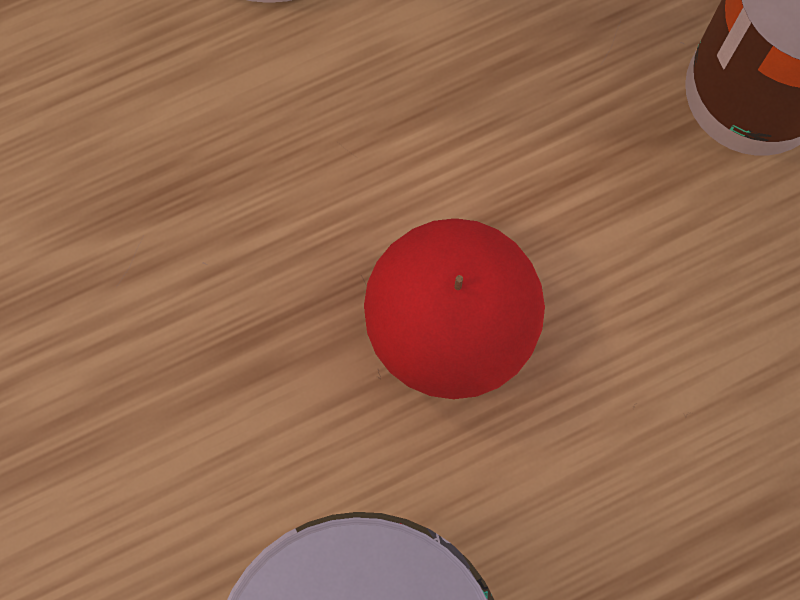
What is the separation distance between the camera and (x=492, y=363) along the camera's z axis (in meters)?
0.446

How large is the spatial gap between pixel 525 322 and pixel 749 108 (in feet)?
0.405

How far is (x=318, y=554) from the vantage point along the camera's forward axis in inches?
13.02

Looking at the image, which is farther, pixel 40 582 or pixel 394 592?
pixel 40 582

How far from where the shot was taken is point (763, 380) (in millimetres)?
494

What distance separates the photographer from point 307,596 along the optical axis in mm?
328

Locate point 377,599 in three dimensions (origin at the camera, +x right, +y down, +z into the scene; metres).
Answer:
(-0.006, 0.077, 0.328)

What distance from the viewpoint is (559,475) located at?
485 millimetres

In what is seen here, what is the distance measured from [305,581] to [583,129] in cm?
25.8

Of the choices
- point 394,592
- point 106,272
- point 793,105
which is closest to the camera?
point 394,592

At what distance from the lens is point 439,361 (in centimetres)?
44.3

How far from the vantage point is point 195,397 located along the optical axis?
49.2 cm

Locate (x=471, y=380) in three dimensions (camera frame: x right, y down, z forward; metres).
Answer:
(0.025, 0.028, 0.449)

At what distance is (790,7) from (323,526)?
0.231m

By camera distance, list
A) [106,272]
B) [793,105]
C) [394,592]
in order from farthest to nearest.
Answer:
[106,272] > [793,105] > [394,592]

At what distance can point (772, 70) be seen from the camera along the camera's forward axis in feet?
1.479

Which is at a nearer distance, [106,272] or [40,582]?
[40,582]

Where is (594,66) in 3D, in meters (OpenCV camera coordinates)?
(0.080, -0.096, 0.528)

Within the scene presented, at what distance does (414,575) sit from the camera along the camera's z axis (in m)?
0.330

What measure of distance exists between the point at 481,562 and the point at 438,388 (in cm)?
7.2

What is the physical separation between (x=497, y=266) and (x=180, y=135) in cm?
15.4

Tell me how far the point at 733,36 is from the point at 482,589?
227mm
